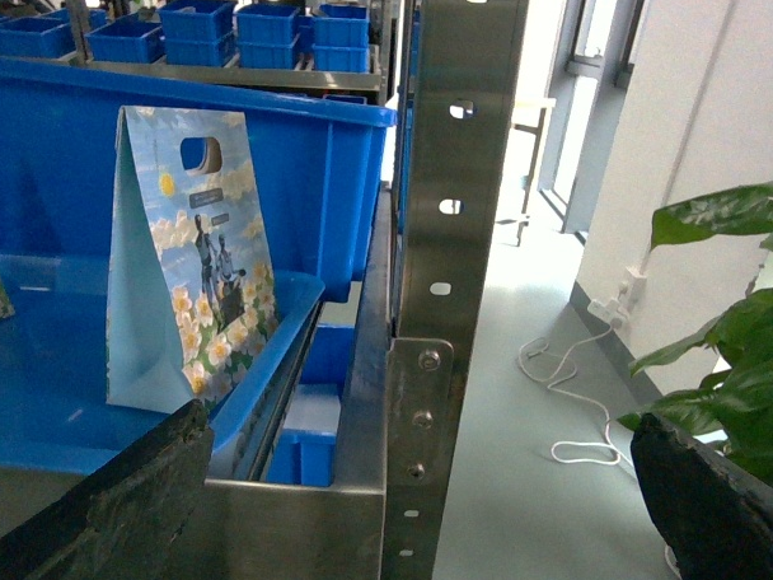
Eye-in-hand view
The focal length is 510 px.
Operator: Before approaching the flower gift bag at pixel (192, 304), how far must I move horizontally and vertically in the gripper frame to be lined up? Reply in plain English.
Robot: Go 0.107 m left and 0.062 m down.
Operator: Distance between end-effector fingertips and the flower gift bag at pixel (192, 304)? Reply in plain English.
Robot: About 0.194 m.
